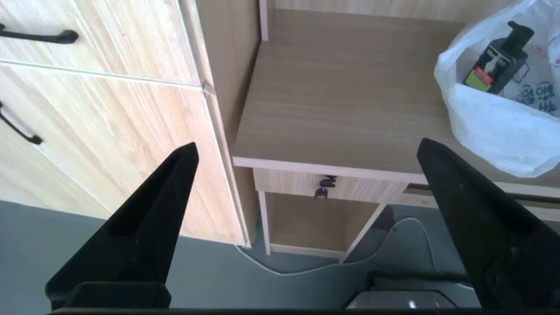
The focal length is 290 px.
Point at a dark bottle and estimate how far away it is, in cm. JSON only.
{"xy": [500, 61], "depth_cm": 51.2}
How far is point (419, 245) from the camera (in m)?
1.126
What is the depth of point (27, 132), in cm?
63.1
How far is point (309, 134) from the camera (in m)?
0.519
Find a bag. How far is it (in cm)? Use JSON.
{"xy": [504, 123], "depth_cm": 42.7}
